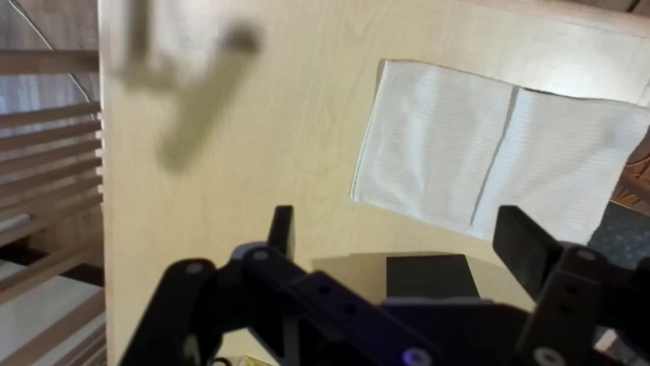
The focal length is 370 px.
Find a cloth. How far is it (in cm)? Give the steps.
Pixel: (479, 144)
Edges: (365, 133), (615, 183)
Size in the image = √((615 - 365)² + (183 - 133)²) = 255 px
Actual size ≈ 33.2 cm
Distance from the camera = focal length · actual size / size in the image = 370 · 33.2 / 255 = 48.2 cm
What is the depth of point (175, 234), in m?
0.661
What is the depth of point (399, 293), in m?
0.518
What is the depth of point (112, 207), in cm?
67.2
